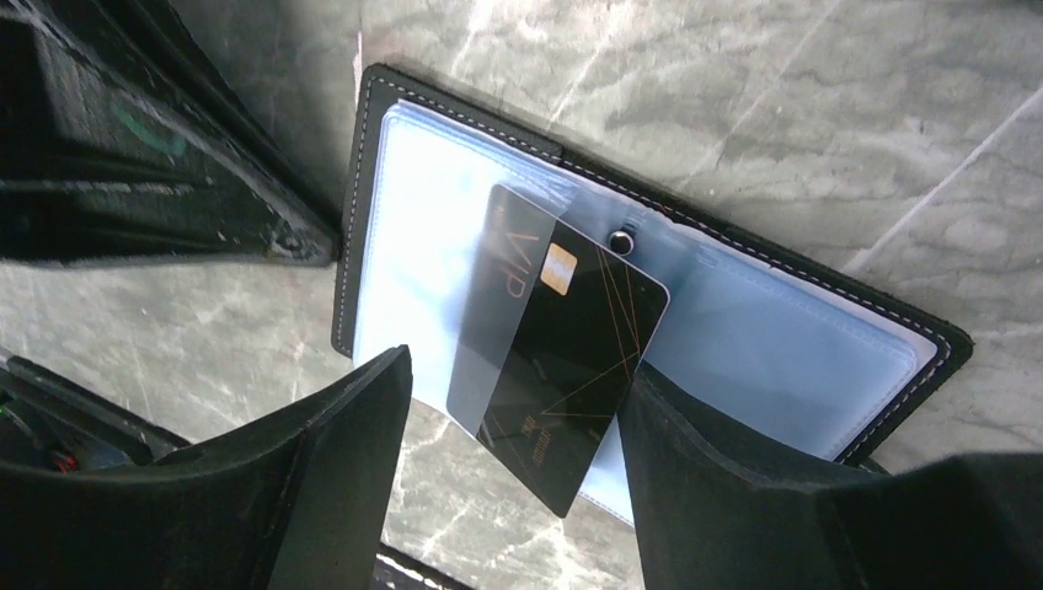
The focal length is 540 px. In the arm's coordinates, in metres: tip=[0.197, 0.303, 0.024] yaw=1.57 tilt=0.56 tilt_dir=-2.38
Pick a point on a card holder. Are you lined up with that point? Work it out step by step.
Card holder: pixel (809, 355)
Spot straight below the gripper: (514, 354)
Offset right in the image ≈ 0.074 m
Offset up in the image ≈ 0.014 m
Image right, in the arm's axes = (cos(yaw), sin(yaw)) = (cos(1.57), sin(1.57)) = (0.001, 1.000)
Image up, in the arm's axes = (-sin(yaw), cos(yaw)) = (-1.000, 0.001)
Move = offset right * image right + offset up * image up = 0.074 * (0.001, 1.000) + 0.014 * (-1.000, 0.001) = (-0.014, 0.074) m
Goal = tip + move = (0.197, 0.303) + (-0.014, 0.074) = (0.183, 0.377) m
Length of the move = sqrt((-0.014)^2 + 0.074^2) = 0.075 m
Lined up (within 0.02 m)? 0.075 >= 0.02, so no
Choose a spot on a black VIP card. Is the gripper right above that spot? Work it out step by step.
Black VIP card: pixel (566, 307)
Spot straight below the gripper: (514, 354)
Offset right in the image ≈ 0.016 m
Offset up in the image ≈ 0.019 m
Image right, in the arm's axes = (cos(yaw), sin(yaw)) = (cos(1.57), sin(1.57)) = (0.001, 1.000)
Image up, in the arm's axes = (-sin(yaw), cos(yaw)) = (-1.000, 0.001)
Move = offset right * image right + offset up * image up = 0.016 * (0.001, 1.000) + 0.019 * (-1.000, 0.001) = (-0.019, 0.016) m
Goal = tip + move = (0.197, 0.303) + (-0.019, 0.016) = (0.178, 0.319) m
Length of the move = sqrt((-0.019)^2 + 0.016^2) = 0.025 m
Lined up (within 0.02 m)? 0.025 >= 0.02, so no
